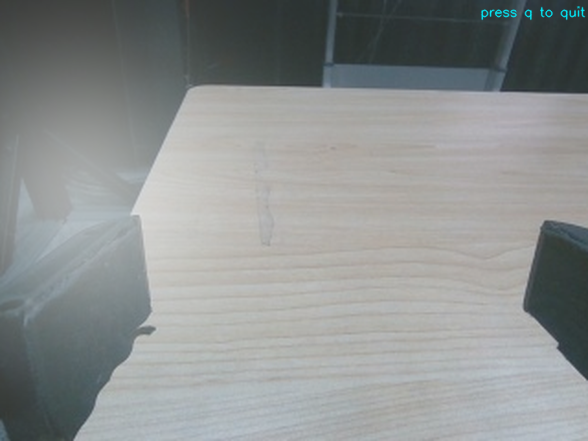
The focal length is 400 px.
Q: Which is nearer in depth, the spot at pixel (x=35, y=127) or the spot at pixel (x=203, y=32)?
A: the spot at pixel (x=35, y=127)
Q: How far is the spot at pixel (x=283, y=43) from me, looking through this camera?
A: 1.55m
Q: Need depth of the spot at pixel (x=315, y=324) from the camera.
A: 0.18m
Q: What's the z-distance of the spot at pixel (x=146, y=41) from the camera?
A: 1.27m
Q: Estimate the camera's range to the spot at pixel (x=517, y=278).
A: 0.21m
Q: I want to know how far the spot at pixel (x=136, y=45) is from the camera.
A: 1.26m
